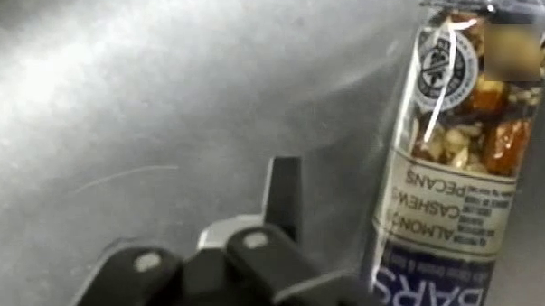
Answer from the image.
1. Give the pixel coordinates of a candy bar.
(x=472, y=131)
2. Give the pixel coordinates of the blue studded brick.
not in frame
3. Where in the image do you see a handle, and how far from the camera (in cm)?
not in view
